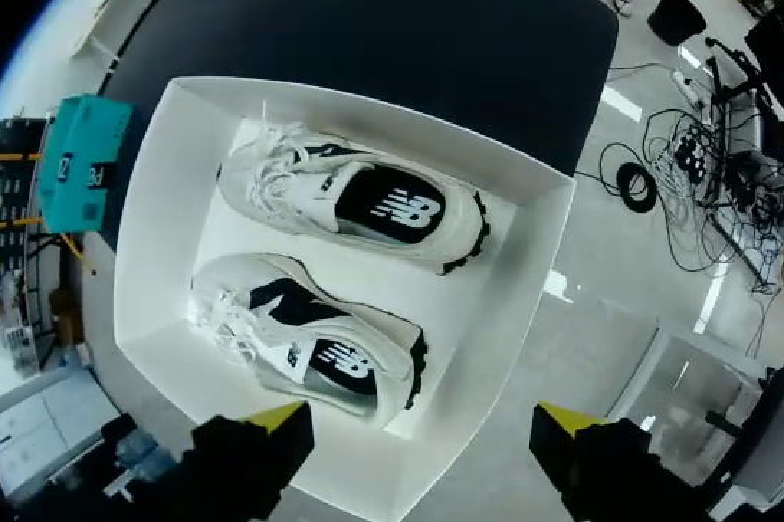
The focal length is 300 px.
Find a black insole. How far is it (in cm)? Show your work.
Pixel: (387, 200)
Endpoints: (380, 233), (404, 171)
Span in pixels = √((404 − 380)² + (233 − 171)²) = 66 px
True span ≈ 6.0 cm
Distance = focal length × true span ÷ span in pixels = 300 × 6.0 ÷ 66 = 27.3 cm
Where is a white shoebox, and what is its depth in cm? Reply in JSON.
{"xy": [163, 342], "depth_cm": 28.3}
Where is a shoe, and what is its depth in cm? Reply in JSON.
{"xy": [311, 344], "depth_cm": 24.9}
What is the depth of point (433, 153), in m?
0.226
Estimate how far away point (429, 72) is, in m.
0.269
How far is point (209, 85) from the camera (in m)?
0.175
